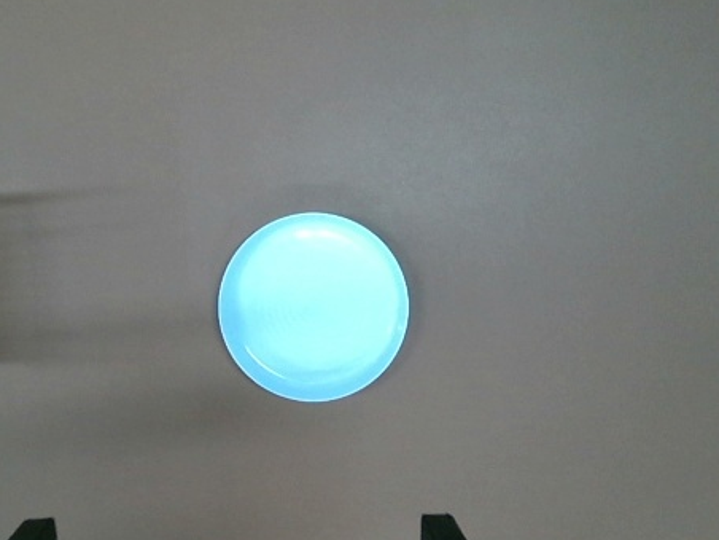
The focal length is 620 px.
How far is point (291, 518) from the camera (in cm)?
64.1
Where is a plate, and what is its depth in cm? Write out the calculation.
Position in the image: (314, 306)
Endpoints: (218, 307), (409, 307)
Apparent size = 409 - 218 = 191 px
Actual size ~ 18.6 cm
Distance = focal length * actual size / apparent size = 620 * 18.6 / 191 = 60.4 cm
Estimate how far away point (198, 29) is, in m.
0.59
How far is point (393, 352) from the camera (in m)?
0.60
